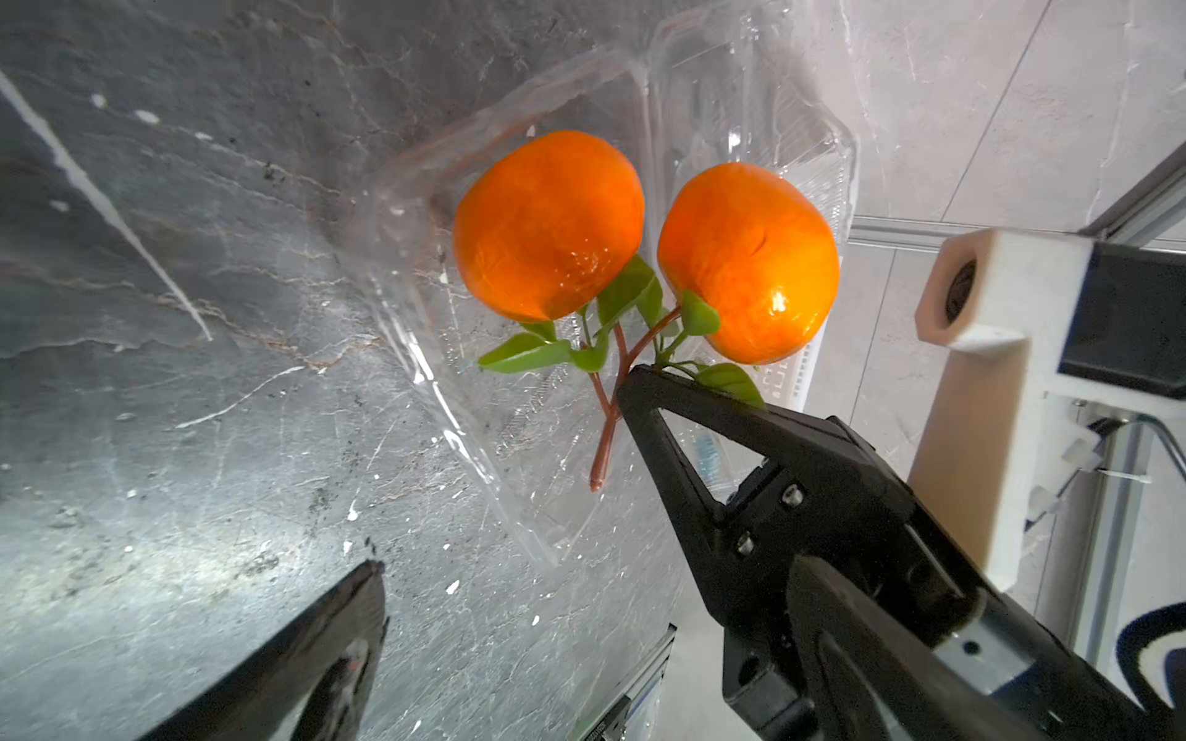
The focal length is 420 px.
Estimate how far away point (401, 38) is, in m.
0.137
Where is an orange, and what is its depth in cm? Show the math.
Location: (747, 245)
Edge pixels: (694, 178), (809, 340)
Size in the image = √((809 - 694)² + (340 - 178)²) = 199 px
True size ≈ 6.1 cm
Distance from the camera = focal length · true size / size in the image = 420 · 6.1 / 199 = 12.9 cm
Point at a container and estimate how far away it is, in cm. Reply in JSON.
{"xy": [529, 433], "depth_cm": 24.5}
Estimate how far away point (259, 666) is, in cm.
6.4
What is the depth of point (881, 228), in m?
0.704
